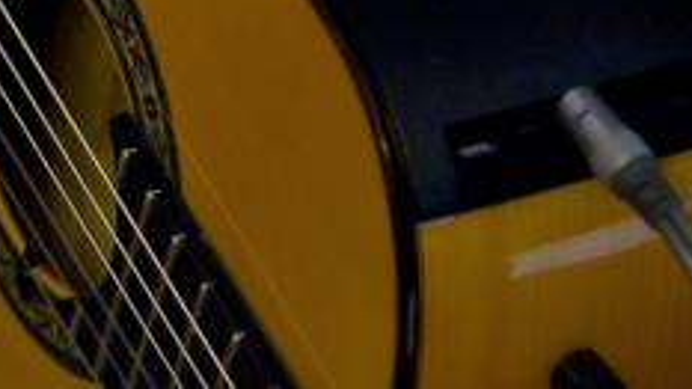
closest to cam between the cable connector and the guitar soundhole at 43,99?
Answer: cable connector
Checking: how far is the guitar soundhole at 43,99 from the cable connector at 616,155 in cm? Just the number.
Answer: 21
